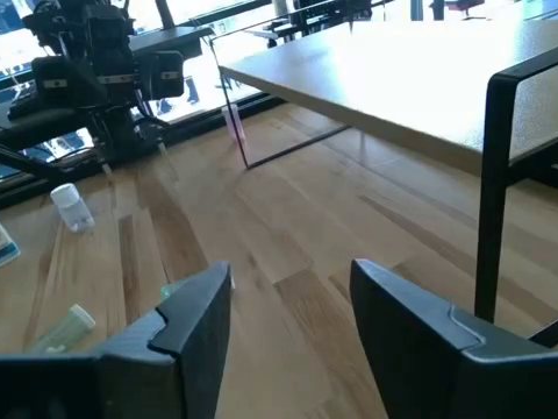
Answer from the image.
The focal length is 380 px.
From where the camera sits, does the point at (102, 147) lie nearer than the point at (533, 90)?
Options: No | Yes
No
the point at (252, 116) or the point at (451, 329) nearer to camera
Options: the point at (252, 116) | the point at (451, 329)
the point at (451, 329)
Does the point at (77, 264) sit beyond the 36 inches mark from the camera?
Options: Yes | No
No
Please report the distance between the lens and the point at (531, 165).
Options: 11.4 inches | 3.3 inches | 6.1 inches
6.1 inches
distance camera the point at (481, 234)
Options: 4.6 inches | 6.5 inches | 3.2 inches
6.5 inches
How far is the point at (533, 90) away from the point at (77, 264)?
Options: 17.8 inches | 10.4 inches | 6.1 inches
17.8 inches
